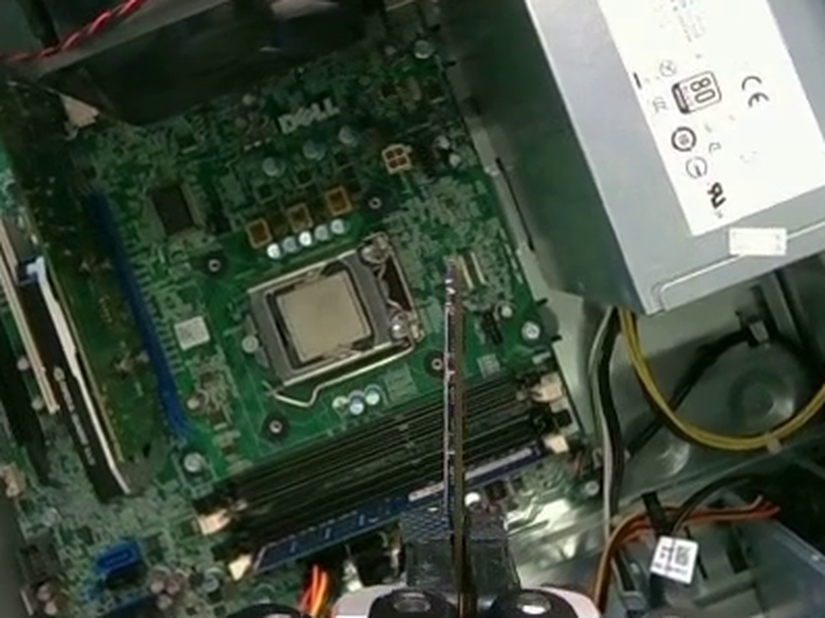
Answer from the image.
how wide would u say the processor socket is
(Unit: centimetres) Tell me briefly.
6.6cm
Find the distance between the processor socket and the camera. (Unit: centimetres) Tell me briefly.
Around 35.3cm.
